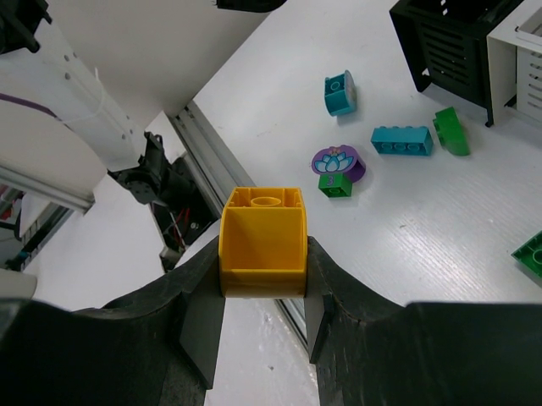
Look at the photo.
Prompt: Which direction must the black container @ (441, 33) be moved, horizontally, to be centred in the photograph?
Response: Left

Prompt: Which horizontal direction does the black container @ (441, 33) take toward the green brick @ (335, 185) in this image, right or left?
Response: Left

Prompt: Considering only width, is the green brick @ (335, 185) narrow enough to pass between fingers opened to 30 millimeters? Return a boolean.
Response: False

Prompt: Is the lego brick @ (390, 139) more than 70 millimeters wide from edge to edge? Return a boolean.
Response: False

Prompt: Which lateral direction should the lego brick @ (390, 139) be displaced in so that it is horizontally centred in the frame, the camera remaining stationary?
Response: Left

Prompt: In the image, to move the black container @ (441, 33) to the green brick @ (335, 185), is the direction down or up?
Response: Down

